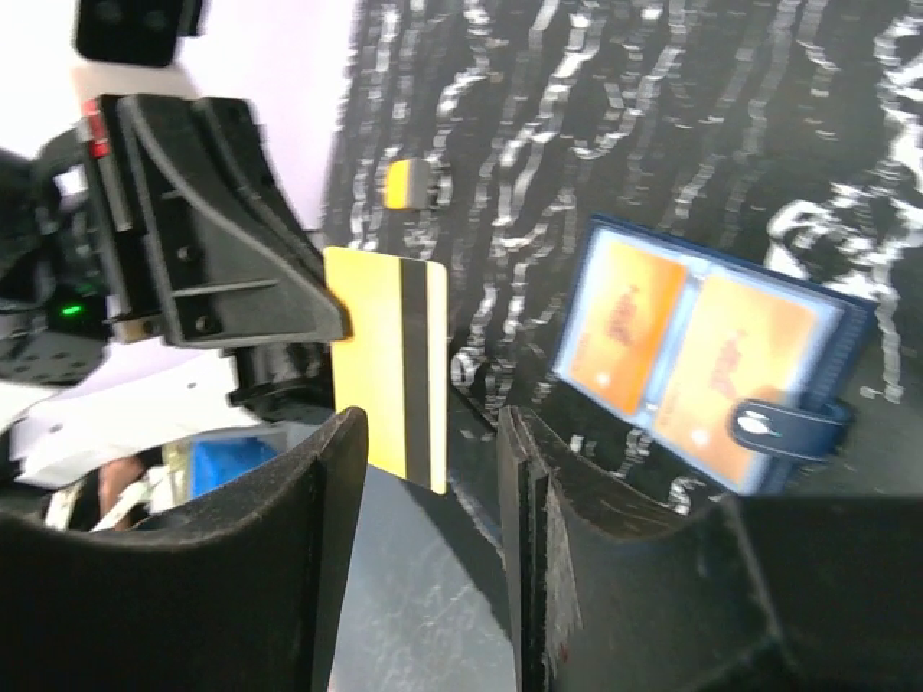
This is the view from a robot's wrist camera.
**Question:** Do I correct left or right to get aligned with the card holder at (684,332)?
**Answer:** right

**Question:** Give the horizontal offset in the image from the fingertips to the orange credit card at (747,338).
**Answer:** right 14 centimetres

